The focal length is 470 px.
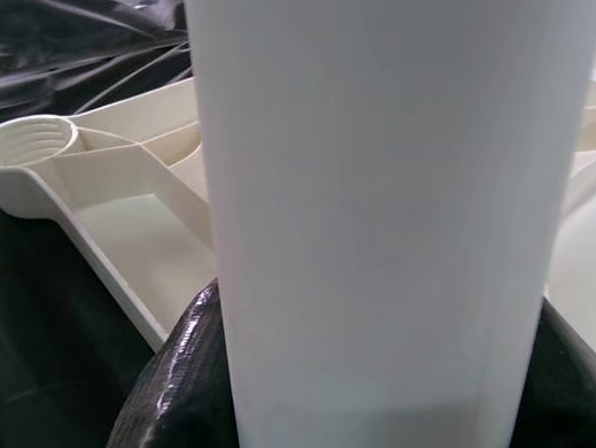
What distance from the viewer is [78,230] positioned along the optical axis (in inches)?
7.51

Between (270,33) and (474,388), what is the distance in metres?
0.047

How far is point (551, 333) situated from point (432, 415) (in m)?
0.021

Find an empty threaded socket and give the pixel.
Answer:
(25, 147)

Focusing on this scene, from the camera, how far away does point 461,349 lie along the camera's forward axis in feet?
0.173

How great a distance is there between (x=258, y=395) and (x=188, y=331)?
0.046ft

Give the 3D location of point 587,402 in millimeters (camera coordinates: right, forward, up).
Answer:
(35, 54, -21)

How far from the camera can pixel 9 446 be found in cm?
15.8

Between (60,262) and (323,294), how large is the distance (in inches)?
7.40

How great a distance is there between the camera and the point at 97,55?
1.524 ft

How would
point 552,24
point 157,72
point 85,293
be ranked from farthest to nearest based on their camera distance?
1. point 157,72
2. point 85,293
3. point 552,24

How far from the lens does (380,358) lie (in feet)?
0.172

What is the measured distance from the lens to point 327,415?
0.054 metres

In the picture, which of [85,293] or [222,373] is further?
[85,293]

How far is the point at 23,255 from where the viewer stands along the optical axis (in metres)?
0.210

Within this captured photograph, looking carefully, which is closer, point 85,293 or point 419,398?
point 419,398

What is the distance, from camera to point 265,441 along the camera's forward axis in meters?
0.059

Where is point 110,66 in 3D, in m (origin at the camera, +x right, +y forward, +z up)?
(-0.174, 0.435, 0.146)
